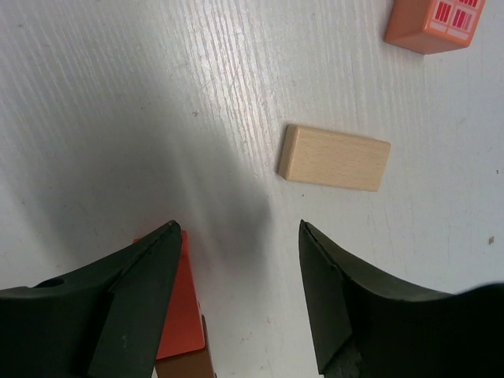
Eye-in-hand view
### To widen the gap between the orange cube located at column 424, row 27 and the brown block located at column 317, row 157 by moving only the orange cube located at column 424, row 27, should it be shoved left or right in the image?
Right

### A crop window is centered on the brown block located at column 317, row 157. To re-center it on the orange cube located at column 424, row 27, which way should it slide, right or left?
Right

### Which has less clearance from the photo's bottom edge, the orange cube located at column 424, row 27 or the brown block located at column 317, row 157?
The brown block

